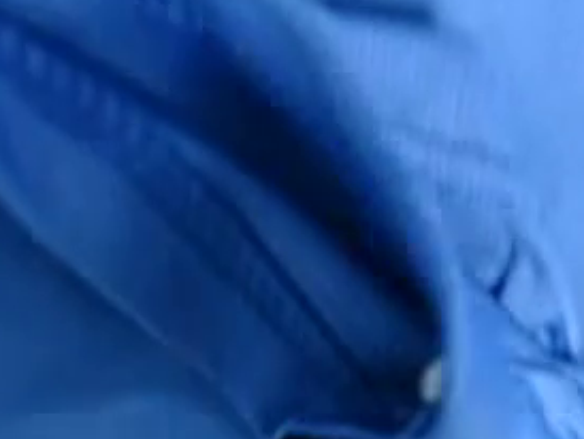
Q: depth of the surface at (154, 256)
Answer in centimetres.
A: 12.1
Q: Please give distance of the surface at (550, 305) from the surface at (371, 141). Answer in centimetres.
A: 3.1
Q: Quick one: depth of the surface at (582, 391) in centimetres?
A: 11.9
